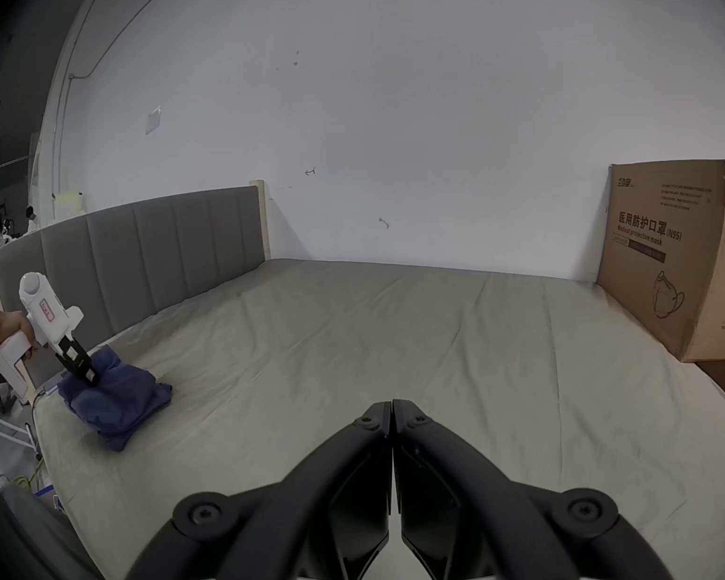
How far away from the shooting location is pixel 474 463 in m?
0.059

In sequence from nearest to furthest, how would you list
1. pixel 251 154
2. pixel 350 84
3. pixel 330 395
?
1. pixel 330 395
2. pixel 350 84
3. pixel 251 154

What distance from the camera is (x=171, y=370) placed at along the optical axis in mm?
442

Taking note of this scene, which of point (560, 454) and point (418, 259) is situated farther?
point (418, 259)

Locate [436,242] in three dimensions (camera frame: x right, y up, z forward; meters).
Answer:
(0.285, 0.185, 0.996)

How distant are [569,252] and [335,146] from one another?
1034 millimetres

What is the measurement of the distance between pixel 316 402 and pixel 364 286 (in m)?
0.497

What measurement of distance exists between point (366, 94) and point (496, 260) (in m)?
0.835

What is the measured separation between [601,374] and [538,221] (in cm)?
68.2

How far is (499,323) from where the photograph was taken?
0.560m

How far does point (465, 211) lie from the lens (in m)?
0.919

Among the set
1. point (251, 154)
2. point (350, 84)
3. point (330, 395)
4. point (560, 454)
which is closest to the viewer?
point (560, 454)

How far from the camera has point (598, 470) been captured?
0.189m

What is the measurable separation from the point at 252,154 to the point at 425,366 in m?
1.216

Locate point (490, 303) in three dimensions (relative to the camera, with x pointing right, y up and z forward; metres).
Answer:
(0.346, -0.038, 0.667)

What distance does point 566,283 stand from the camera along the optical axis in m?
0.786

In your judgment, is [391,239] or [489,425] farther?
[391,239]

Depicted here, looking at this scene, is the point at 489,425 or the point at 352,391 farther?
the point at 352,391

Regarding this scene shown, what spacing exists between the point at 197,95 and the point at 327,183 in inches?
42.31

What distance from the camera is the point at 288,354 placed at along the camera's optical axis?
498mm

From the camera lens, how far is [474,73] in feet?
2.332

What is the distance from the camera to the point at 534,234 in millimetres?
855

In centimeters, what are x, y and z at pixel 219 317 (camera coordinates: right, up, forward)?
(-38.4, -7.4, 65.8)
